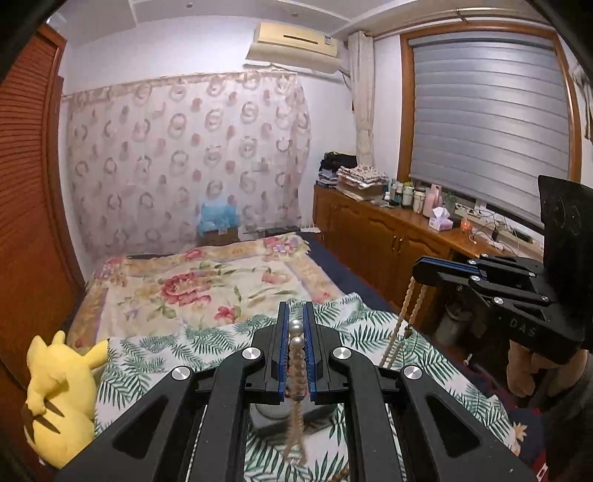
<question>From the camera, how far is pixel (x=413, y=150)? Answer in feet. Roughly is fine.</question>
<answer>5</answer>
<question>Given pixel (x=369, y=85) and pixel (x=318, y=442), return the one closer to the camera.</question>
<answer>pixel (x=318, y=442)</answer>
<question>Pixel (x=268, y=120) from pixel (x=413, y=150), distance? Answer in feet. Roughly is fine.</question>
<answer>4</answer>
<question>So how far away from us is pixel (x=255, y=106) in this picture? Answer in feet. Roughly is fine.</question>
<answer>6</answer>
<question>Work out how much farther pixel (x=411, y=231) lies from the camera than pixel (x=448, y=365) does. Answer in feet. Roughly is fine.</question>
<answer>3</answer>
<question>Tell me the distance from the viewpoint to pixel (x=268, y=120). Answer in feet. Roughly is fine.</question>
<answer>6</answer>
